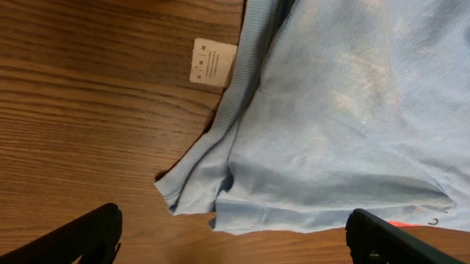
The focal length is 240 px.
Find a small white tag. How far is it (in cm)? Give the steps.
Position in the image: (214, 53)
Endpoints: (208, 85), (216, 42)
Apparent size = √((216 − 208)² + (85 − 42)²) = 44 px
Actual size ≈ 2.6 cm
Distance from the camera = focal length × actual size ÷ apparent size = 240 × 2.6 ÷ 44 = 14.2 cm
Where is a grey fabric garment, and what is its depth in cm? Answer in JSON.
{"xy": [346, 139], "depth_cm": 18.4}
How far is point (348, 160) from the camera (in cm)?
19.8
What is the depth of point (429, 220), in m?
0.260
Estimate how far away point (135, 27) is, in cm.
12.6
